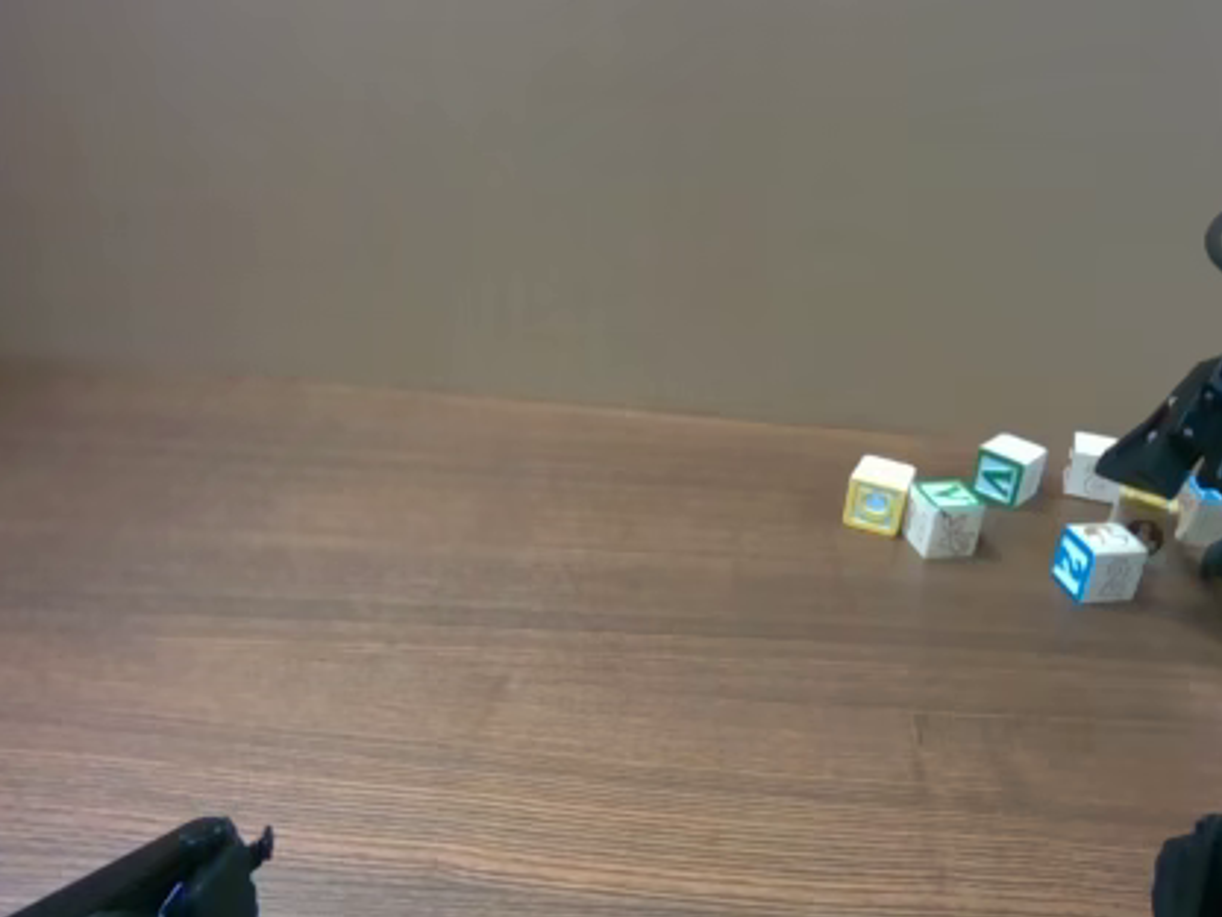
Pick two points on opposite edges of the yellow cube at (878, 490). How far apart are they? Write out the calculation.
Physical size ~ 4.0 cm
Opposite edges: (866, 531), (887, 461)
Apparent size = sqrt((887 - 866)**2 + (531 - 461)**2) = 73 px
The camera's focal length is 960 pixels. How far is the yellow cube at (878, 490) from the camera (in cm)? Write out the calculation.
Depth = focal length * physical size / apparent size = 960 * 4.0 / 73 = 52.6 cm
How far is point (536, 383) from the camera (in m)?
0.633
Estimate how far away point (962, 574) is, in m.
0.488
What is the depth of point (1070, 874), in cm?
32.3
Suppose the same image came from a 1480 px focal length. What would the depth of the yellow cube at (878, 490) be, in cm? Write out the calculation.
Depth = focal length * physical size / apparent size = 1480 * 4.0 / 73 = 81.1 cm
